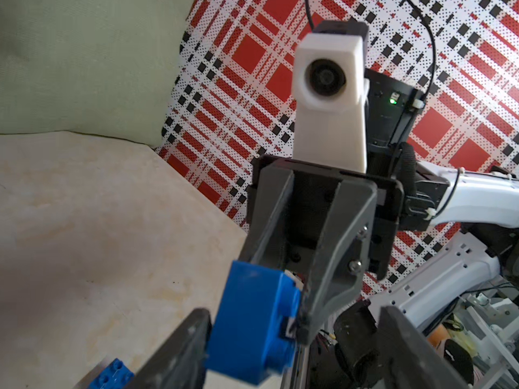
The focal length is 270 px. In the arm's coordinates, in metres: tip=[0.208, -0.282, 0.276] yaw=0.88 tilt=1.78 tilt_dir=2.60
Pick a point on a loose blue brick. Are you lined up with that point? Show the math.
Loose blue brick: at (106, 383)
Going straight down, the gripper lands at: (292, 323)
Gap right in the image ≈ -0.043 m
Gap up in the image ≈ 0.126 m, ignoring height (the point only appears below the landing spot because of the viewpoint)
Image right, in the arm's axes = (cos(yaw), sin(yaw)) = (cos(0.88), sin(0.88)) = (0.637, 0.771)
Image up, in the arm's axes = (-sin(yaw), cos(yaw)) = (-0.771, 0.637)
Move = gap right × image right + gap up × image up = -0.043 × (0.637, 0.771) + 0.126 × (-0.771, 0.637) = (-0.125, 0.047) m
Goal = tip + move = (0.208, -0.282) + (-0.125, 0.047) = (0.083, -0.235) m
Length of the move = √((-0.125)² + 0.047²) = 0.134 m
Lined up (within 0.02 m)? 0.134 ≥ 0.02, so no
